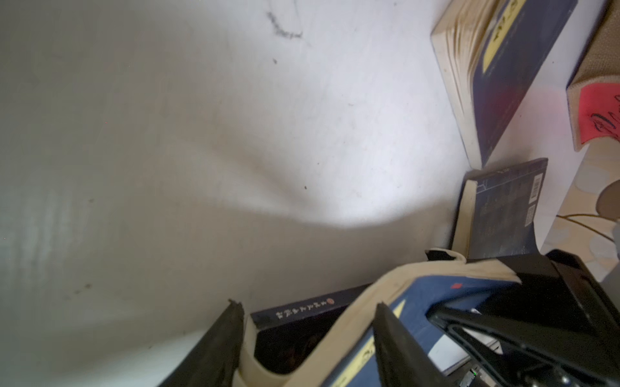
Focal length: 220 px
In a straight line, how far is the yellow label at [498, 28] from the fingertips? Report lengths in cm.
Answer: Around 18.5 cm
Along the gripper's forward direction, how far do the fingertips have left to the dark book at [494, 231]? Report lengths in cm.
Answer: Around 12.3 cm
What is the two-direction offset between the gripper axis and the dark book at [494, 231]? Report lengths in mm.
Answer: 195 mm to the right, then 49 mm down
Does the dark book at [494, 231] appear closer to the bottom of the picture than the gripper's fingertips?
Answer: No
